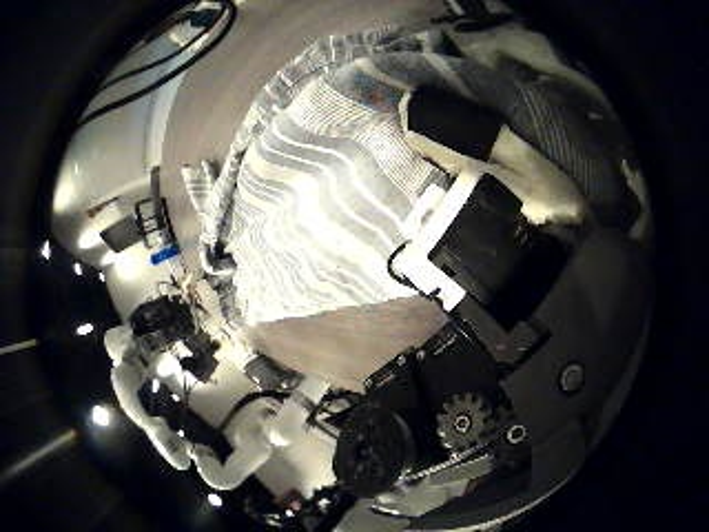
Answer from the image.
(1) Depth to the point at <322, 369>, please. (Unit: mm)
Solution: Approximately 354 millimetres.
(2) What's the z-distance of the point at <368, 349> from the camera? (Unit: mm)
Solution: Approximately 233 millimetres.
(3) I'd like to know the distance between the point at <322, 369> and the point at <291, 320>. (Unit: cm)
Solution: That's roughly 15.5 centimetres.
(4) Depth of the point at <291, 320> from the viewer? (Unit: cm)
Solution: Depth: 31.1 centimetres.
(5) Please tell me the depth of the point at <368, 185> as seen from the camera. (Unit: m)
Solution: It's about 0.126 metres away.
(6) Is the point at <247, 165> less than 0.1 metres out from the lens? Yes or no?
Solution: no
